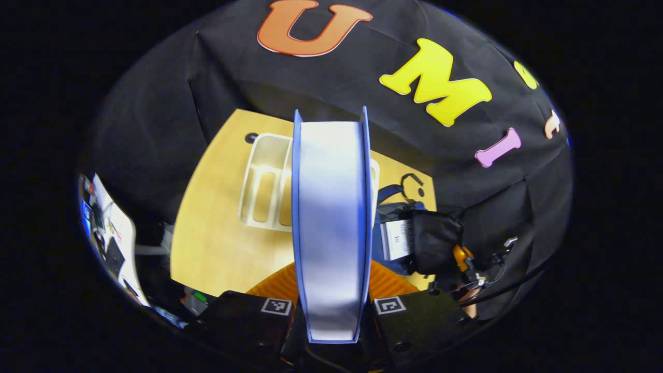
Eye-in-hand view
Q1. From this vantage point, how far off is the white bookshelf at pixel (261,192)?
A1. 0.467 m

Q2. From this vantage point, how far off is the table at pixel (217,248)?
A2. 0.352 m

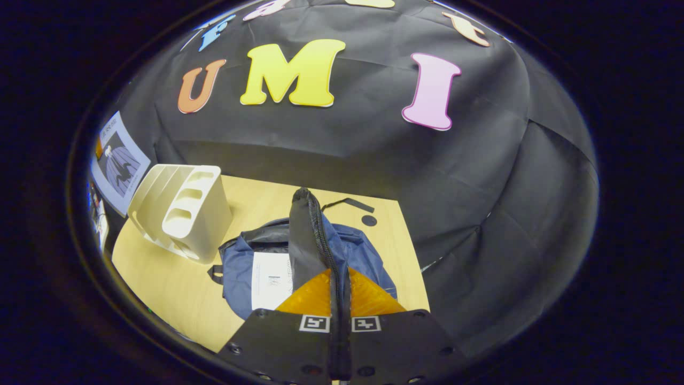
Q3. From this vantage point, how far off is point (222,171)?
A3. 0.712 m

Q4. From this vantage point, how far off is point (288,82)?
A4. 0.429 m

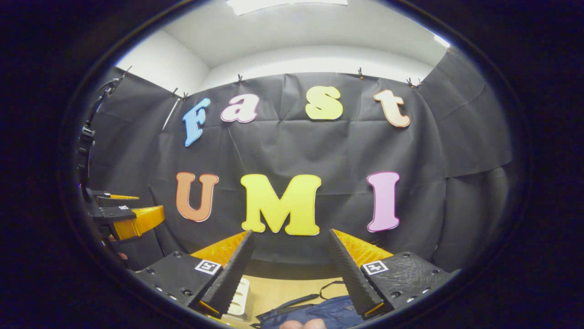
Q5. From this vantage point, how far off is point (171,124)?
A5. 0.828 m

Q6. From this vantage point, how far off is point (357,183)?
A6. 0.609 m

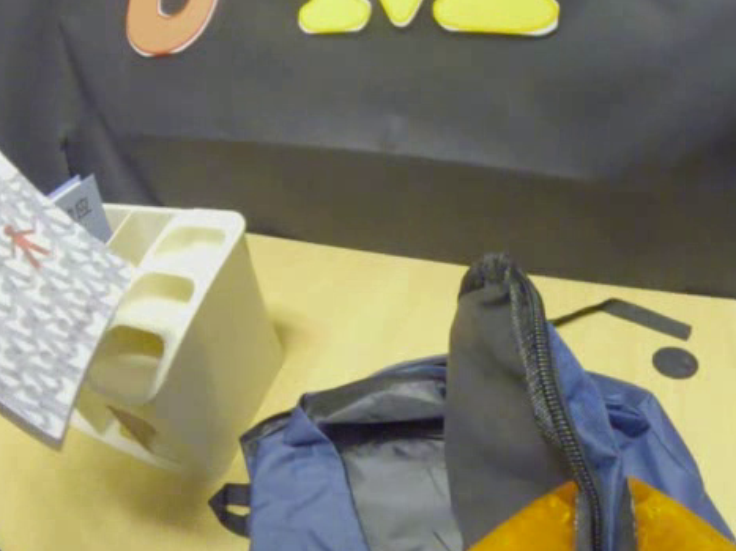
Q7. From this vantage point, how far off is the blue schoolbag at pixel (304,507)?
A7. 0.426 m

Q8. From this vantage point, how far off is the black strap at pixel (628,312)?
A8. 0.621 m

